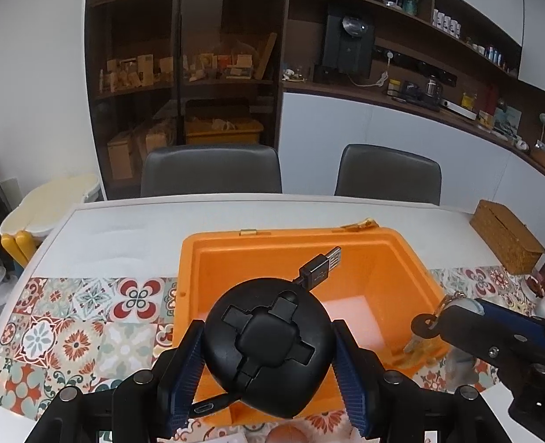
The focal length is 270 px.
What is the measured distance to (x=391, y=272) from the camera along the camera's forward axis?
0.352 m

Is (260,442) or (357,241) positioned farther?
(357,241)

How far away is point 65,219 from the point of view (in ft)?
1.911

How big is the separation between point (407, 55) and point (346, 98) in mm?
765

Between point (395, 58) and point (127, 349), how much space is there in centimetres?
177.2

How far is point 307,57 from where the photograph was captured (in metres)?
1.253

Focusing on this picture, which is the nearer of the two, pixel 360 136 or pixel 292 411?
pixel 292 411

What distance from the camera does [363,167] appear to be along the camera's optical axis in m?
0.761

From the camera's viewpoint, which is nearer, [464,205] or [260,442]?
[260,442]

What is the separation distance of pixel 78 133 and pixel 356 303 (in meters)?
1.684

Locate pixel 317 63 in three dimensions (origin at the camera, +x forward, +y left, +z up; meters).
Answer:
(1.255, -0.240, 0.849)

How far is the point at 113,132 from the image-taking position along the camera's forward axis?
1.137 metres

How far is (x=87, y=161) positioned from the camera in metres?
1.361

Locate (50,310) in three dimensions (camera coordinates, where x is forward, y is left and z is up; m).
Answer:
(0.350, 0.407, -0.145)

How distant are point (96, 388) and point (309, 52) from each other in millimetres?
1565

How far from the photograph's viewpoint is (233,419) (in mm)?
247

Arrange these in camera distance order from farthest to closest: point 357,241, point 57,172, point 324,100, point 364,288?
point 57,172 > point 324,100 > point 364,288 > point 357,241

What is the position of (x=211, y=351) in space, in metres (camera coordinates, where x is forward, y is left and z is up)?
(0.093, 0.023, -0.049)

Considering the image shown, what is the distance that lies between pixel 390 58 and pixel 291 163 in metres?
0.943

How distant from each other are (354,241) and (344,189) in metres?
0.445

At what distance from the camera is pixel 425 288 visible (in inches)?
11.21

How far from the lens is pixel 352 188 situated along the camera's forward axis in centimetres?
77.3

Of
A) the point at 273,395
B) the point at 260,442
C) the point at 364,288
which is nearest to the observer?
the point at 273,395
